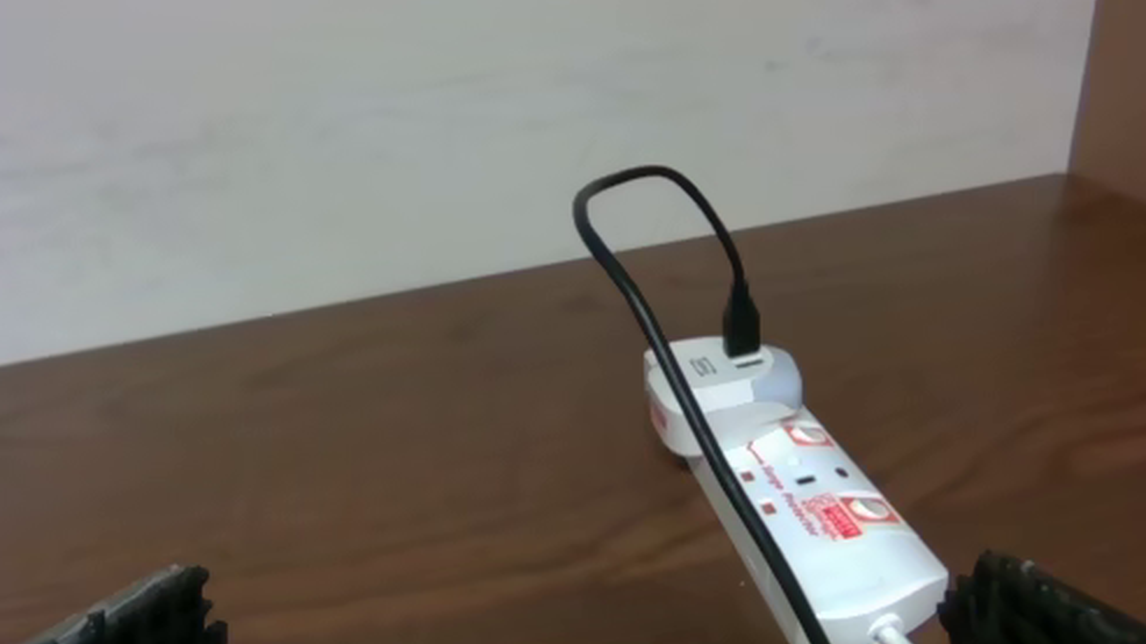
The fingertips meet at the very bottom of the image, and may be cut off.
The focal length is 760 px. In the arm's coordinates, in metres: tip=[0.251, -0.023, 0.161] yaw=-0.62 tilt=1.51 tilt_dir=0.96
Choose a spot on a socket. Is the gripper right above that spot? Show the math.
Socket: at (826, 514)
Spot straight below the gripper: below the picture
Gap right in the picture ≈ 0.089 m
Gap up in the picture ≈ 0.175 m
Picture right, in the arm's axes = (cos(yaw), sin(yaw)) = (cos(-0.62), sin(-0.62)) = (0.814, -0.581)
Picture up, in the arm's axes = (-sin(yaw), cos(yaw)) = (0.581, 0.814)
Move = gap right × picture right + gap up × picture up = 0.089 × (0.814, -0.581) + 0.175 × (0.581, 0.814) = (0.174, 0.091) m
Goal = tip + move = (0.251, -0.023) + (0.174, 0.091) = (0.425, 0.068) m
Length of the move = √(0.174² + 0.091²) = 0.196 m
Lined up (within 0.02 m)? 0.196 ≥ 0.02, so no
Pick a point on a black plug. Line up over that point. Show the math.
Black plug: at (742, 324)
Spot straight below the gripper: below the picture
Gap right in the picture ≈ 0.072 m
Gap up in the picture ≈ 0.258 m
Picture right, in the arm's axes = (cos(yaw), sin(yaw)) = (cos(-0.62), sin(-0.62)) = (0.814, -0.581)
Picture up, in the arm's axes = (-sin(yaw), cos(yaw)) = (0.581, 0.814)
Move = gap right × picture right + gap up × picture up = 0.072 × (0.814, -0.581) + 0.258 × (0.581, 0.814) = (0.209, 0.168) m
Goal = tip + move = (0.251, -0.023) + (0.209, 0.168) = (0.460, 0.145) m
Length of the move = √(0.209² + 0.168²) = 0.268 m
Already lined up (within 0.02 m)? 0.268 ≥ 0.02, so no
